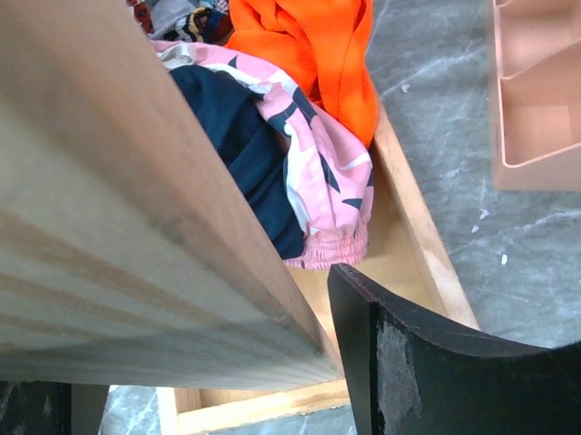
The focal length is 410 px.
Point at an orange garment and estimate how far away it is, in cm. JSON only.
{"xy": [301, 18], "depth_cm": 33.6}
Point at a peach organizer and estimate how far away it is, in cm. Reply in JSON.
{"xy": [555, 27], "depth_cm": 34.3}
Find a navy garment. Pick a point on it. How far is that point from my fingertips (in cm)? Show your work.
Where the fingertips would meet: at (235, 257), depth ~ 14.9 cm
Navy garment: at (239, 132), depth ~ 29.4 cm
Forward = object depth - fingertip depth = 29.4 - 14.9 = 14.5 cm
Right of the fingertips ~ -0.3 cm
Down from the fingertips ~ -7.1 cm
Straight-line distance = sqrt(forward**2 + right**2 + down**2) = sqrt(14.5**2 + (-0.3)**2 + (-7.1)**2) = 16.1 cm
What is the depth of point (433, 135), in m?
0.378
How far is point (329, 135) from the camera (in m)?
0.307
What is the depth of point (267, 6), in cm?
36.3
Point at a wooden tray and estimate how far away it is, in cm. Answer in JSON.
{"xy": [399, 211], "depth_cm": 32.8}
